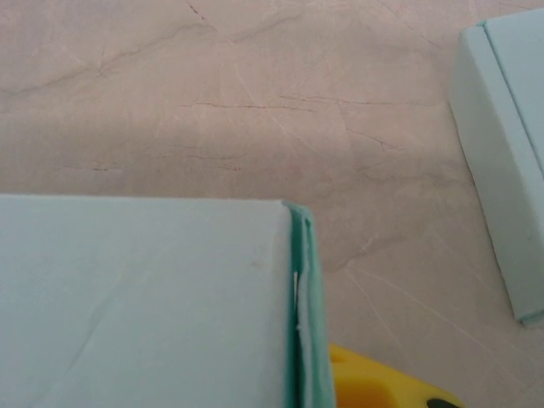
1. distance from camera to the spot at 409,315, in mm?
142mm, roughly.
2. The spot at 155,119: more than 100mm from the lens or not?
yep
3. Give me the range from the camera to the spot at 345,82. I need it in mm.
I'd estimate 192mm.
